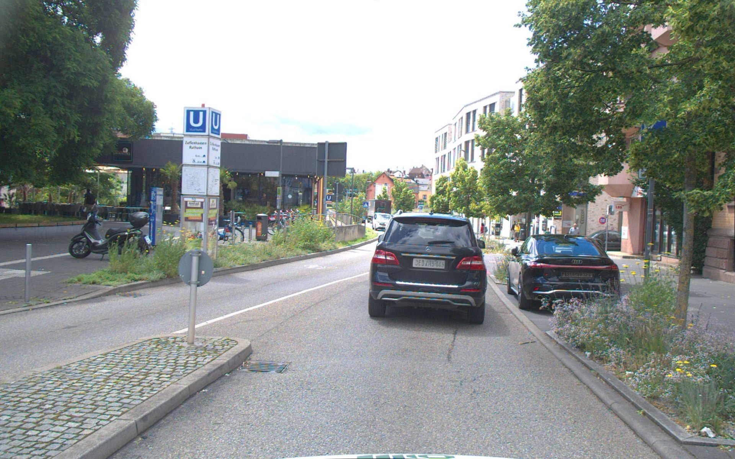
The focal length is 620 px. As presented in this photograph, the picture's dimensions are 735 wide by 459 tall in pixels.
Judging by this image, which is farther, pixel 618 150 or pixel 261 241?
pixel 261 241

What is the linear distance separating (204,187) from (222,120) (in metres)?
1.91

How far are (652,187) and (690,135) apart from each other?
4059 millimetres

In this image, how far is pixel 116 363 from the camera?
6.00 meters

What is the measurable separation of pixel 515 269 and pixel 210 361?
9635 mm

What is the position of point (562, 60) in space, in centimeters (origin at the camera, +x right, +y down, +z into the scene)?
(218, -182, 712)

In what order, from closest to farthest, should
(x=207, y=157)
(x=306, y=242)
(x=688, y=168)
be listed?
(x=688, y=168) < (x=207, y=157) < (x=306, y=242)

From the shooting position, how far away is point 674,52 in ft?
24.3

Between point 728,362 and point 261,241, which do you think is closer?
point 728,362

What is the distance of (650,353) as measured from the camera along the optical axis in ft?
21.4

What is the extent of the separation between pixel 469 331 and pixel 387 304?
1.45m

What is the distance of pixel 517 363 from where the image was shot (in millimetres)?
7173

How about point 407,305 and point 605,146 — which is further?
point 407,305

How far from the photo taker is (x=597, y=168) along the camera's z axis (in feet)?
24.2

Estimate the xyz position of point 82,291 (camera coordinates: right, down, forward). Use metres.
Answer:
(-5.36, 1.15, 11.40)

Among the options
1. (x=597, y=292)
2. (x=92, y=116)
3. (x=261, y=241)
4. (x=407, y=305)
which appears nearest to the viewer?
(x=597, y=292)

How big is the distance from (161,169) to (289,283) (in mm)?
26325

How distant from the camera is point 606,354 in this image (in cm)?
690

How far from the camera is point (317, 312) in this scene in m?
10.4

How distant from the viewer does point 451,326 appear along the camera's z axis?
9.65 metres

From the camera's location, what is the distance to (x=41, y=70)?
17672mm

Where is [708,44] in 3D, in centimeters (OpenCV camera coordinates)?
(269, -139, 496)

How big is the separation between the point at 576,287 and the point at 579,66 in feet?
17.5
